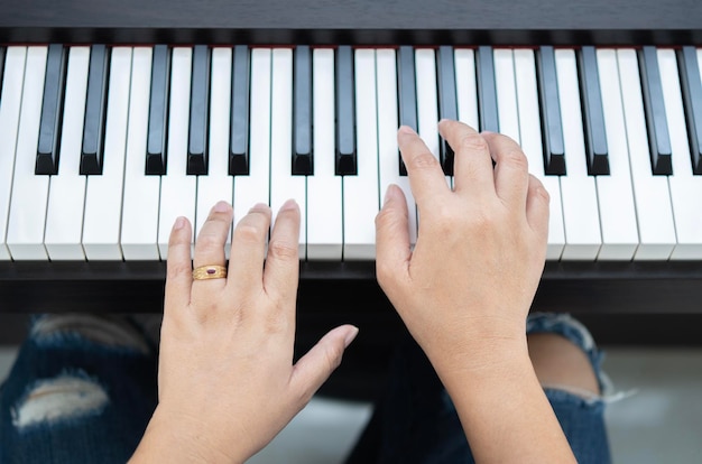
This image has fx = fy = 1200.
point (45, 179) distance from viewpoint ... 81.5 cm.
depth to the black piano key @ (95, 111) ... 82.9 cm.
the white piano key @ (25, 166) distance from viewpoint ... 81.9 cm.
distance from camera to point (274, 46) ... 85.4 cm.
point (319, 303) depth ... 84.8 cm.
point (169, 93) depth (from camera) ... 84.2 cm.
